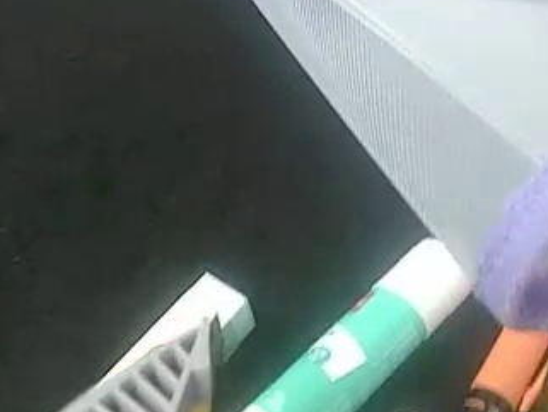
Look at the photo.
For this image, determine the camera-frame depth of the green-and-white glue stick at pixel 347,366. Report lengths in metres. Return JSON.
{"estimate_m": 0.201}
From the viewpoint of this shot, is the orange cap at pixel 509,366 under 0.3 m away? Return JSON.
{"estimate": true}
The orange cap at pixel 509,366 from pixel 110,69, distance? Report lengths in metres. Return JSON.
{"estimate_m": 0.196}
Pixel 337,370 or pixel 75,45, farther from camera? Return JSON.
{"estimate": "pixel 75,45"}
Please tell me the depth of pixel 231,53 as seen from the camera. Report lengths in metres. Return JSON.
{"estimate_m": 0.312}
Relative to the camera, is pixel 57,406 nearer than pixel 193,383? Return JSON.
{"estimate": false}
